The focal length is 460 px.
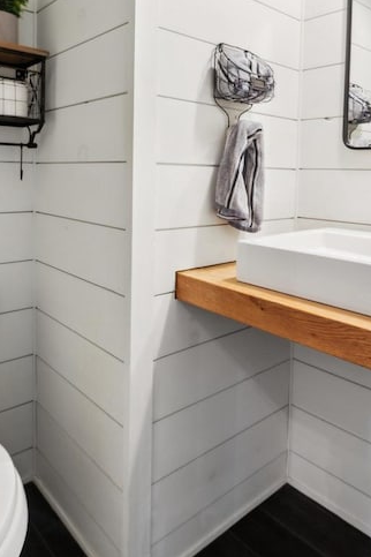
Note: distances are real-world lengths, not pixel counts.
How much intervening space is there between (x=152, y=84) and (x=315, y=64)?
0.72 m

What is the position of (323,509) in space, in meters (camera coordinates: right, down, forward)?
(0.49, 0.78, 1.81)

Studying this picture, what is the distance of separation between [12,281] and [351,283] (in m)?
1.19

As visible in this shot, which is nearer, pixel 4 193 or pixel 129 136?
pixel 129 136

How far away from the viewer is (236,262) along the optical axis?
134 centimetres

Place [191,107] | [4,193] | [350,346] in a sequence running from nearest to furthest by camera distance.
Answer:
[350,346] < [191,107] < [4,193]

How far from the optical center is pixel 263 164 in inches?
53.7

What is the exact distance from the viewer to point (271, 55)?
1.44m

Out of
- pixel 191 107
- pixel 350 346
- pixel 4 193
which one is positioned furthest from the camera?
pixel 4 193

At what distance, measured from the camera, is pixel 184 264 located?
1.35 m

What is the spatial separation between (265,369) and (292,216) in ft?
1.81

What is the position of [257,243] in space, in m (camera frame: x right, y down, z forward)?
(0.19, -0.10, 1.19)

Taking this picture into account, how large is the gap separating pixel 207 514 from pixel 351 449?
52 cm

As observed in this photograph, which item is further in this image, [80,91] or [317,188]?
[317,188]

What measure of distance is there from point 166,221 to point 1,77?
78cm

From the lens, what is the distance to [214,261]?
143cm

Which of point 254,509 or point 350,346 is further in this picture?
point 254,509

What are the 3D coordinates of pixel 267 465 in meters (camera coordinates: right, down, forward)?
(0.30, 0.64, 1.83)

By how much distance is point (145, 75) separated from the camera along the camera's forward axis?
1109 mm

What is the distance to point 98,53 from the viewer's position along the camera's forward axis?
1.21 m

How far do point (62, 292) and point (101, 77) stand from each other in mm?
713

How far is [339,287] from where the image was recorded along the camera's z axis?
3.45 ft

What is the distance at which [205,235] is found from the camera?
54.4 inches
